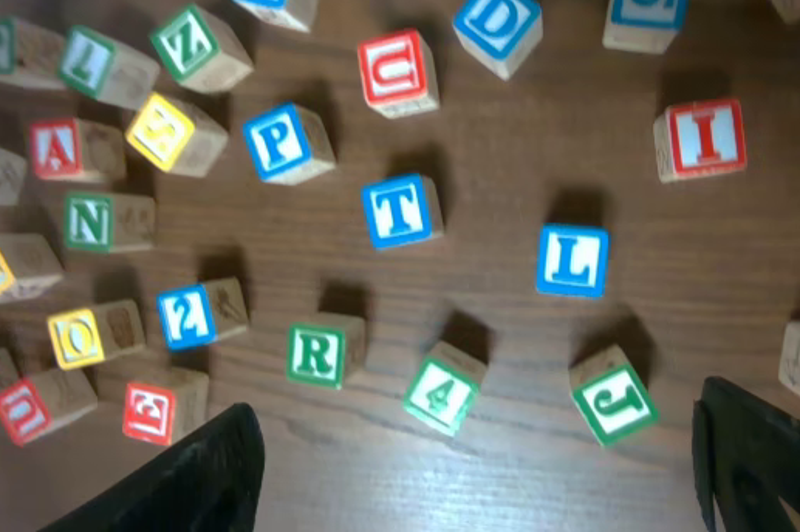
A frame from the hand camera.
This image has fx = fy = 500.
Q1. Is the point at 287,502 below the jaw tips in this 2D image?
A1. Yes.

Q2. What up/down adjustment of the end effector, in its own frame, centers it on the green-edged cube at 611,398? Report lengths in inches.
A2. Down by 3.3 in.

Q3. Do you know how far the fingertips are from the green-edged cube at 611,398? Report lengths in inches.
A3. 6.0 in.

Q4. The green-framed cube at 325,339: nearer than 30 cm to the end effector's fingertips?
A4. Yes.

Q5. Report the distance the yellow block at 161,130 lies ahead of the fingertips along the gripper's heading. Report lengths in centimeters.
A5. 18.6 cm.

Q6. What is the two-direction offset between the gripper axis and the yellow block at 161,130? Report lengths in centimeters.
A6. Left by 15.6 cm and up by 2.1 cm.

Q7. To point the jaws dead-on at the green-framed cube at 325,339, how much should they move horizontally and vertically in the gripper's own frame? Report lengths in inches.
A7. Left by 2.7 in and down by 2.8 in.

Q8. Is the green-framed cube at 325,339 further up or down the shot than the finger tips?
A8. Up.

